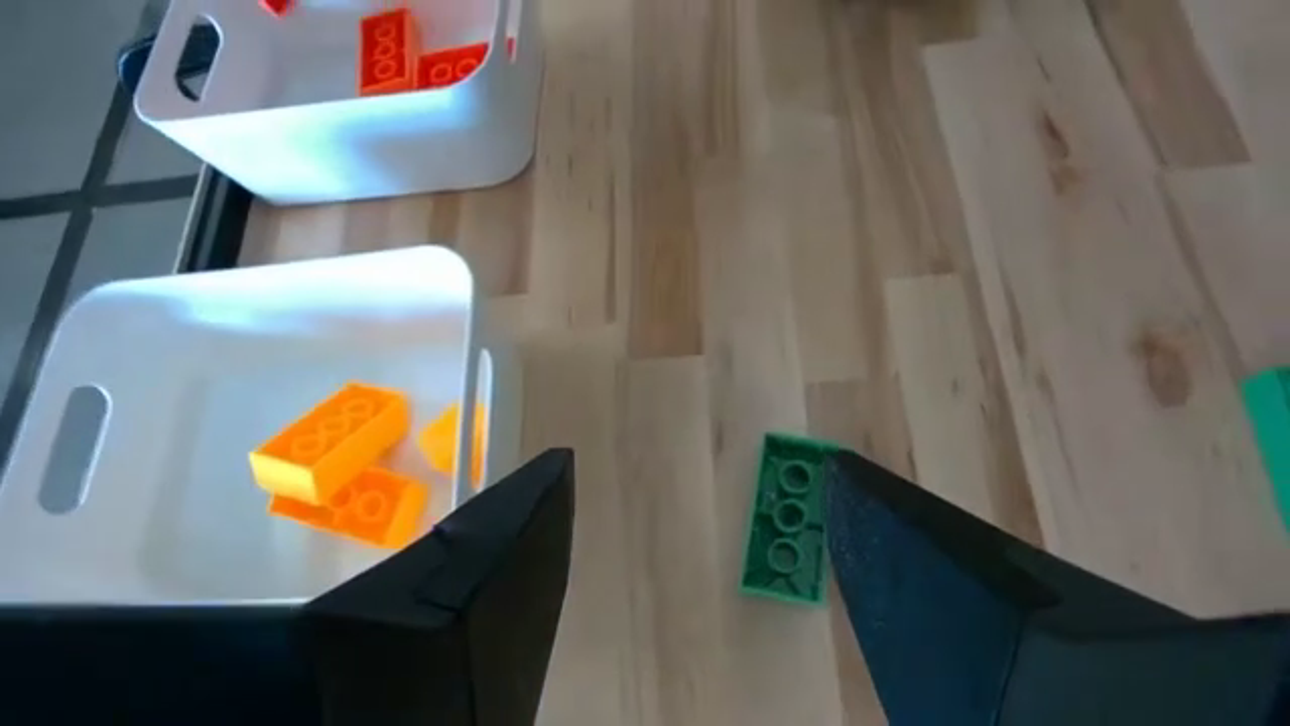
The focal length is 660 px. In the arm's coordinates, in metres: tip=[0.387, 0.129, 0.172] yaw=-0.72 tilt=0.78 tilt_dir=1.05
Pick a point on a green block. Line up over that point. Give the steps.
Green block: pixel (787, 527)
Where the gripper would land: (758, 582)
Gap right in the picture ~ 0.013 m
Gap up in the picture ~ 0.021 m
Picture right, in the arm's axes = (cos(yaw), sin(yaw)) = (cos(-0.72), sin(-0.72)) = (0.752, -0.659)
Picture up, in the arm's axes = (-sin(yaw), cos(yaw)) = (0.659, 0.752)
Move = gap right * picture right + gap up * picture up = 0.013 * (0.752, -0.659) + 0.021 * (0.659, 0.752) = (0.024, 0.007) m
Goal = tip + move = (0.387, 0.129) + (0.024, 0.007) = (0.411, 0.136) m
Distance to move = sqrt(0.024**2 + 0.007**2) = 0.025 m
Already lined up (within 0.02 m)? 0.025 >= 0.02, so no
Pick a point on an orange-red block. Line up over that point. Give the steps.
Orange-red block: pixel (388, 31)
Where the gripper would land: (758, 582)
Gap right in the picture ~ -0.202 m
Gap up in the picture ~ 0.328 m
Picture right, in the arm's axes = (cos(yaw), sin(yaw)) = (cos(-0.72), sin(-0.72)) = (0.752, -0.659)
Picture up, in the arm's axes = (-sin(yaw), cos(yaw)) = (0.659, 0.752)
Move = gap right * picture right + gap up * picture up = -0.202 * (0.752, -0.659) + 0.328 * (0.659, 0.752) = (0.064, 0.380) m
Goal = tip + move = (0.387, 0.129) + (0.064, 0.380) = (0.451, 0.509) m
Distance to move = sqrt(0.064**2 + 0.380**2) = 0.385 m
Already lined up (within 0.02 m)? 0.385 >= 0.02, so no
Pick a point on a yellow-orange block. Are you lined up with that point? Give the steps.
Yellow-orange block: pixel (351, 430)
Where the gripper would land: (758, 582)
Gap right in the picture ~ -0.171 m
Gap up in the picture ~ 0.065 m
Picture right, in the arm's axes = (cos(yaw), sin(yaw)) = (cos(-0.72), sin(-0.72)) = (0.752, -0.659)
Picture up, in the arm's axes = (-sin(yaw), cos(yaw)) = (0.659, 0.752)
Move = gap right * picture right + gap up * picture up = -0.171 * (0.752, -0.659) + 0.065 * (0.659, 0.752) = (-0.086, 0.162) m
Goal = tip + move = (0.387, 0.129) + (-0.086, 0.162) = (0.301, 0.291) m
Distance to move = sqrt((-0.086)**2 + 0.162**2) = 0.183 m
Lined up (within 0.02 m)? 0.183 >= 0.02, so no
